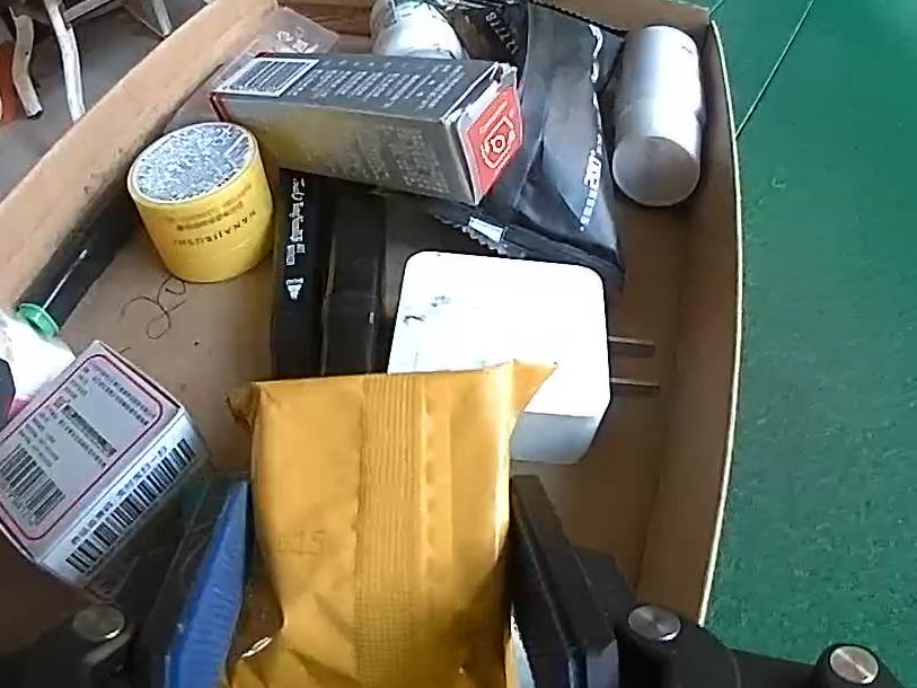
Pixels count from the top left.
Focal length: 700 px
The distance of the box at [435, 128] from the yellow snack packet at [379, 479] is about 86 mm.
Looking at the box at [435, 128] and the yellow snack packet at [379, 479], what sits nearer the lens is the yellow snack packet.
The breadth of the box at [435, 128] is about 36 mm.
